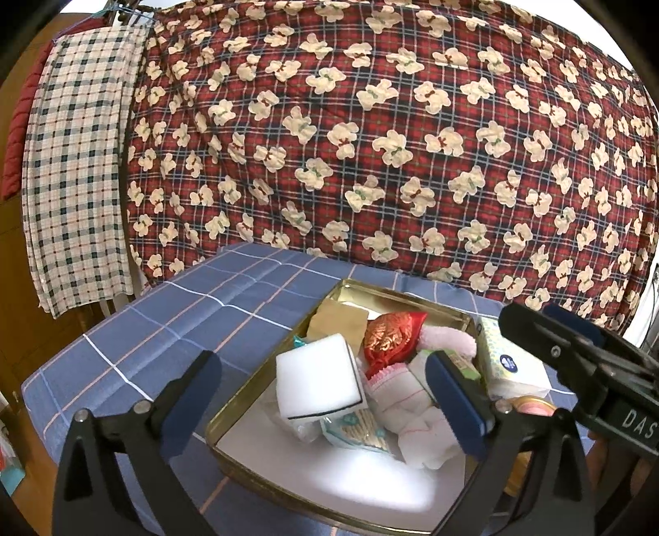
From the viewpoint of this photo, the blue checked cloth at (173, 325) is 29 cm away.
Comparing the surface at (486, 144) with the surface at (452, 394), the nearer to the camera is the surface at (452, 394).
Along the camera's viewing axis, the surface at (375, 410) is 19 cm out.
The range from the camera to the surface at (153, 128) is 52 cm.
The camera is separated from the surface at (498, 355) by 23 cm.
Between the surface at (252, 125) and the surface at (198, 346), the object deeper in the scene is the surface at (252, 125).
